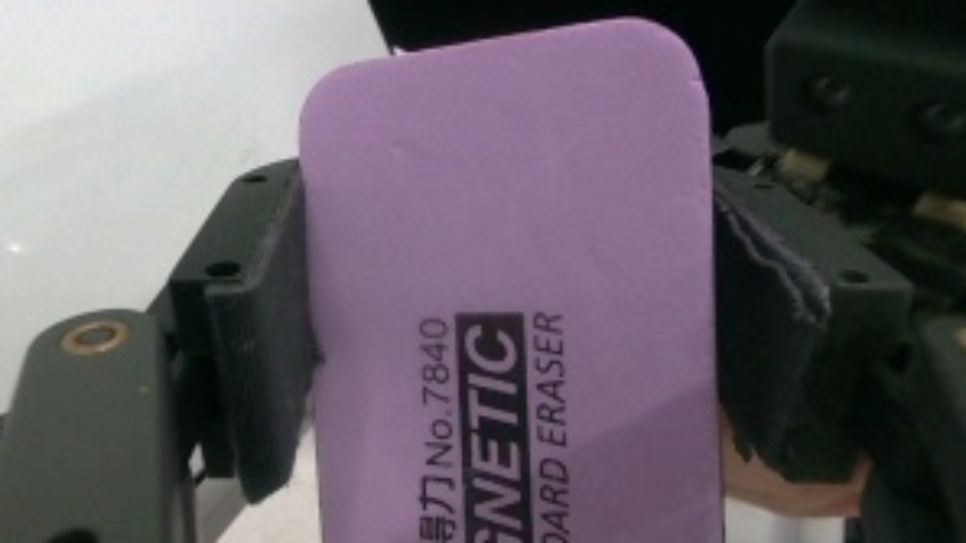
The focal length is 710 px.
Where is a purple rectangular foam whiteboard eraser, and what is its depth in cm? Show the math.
Position in the image: (505, 154)
Opposite edges: (326, 357), (709, 344)
Apparent size = √((709 - 326)² + (357 - 344)²) = 383 px
True size ≈ 5.3 cm
Distance = focal length · true size / apparent size = 710 · 5.3 / 383 = 9.8 cm
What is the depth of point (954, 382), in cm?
6.2
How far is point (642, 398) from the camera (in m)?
0.09
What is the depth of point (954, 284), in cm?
12.9
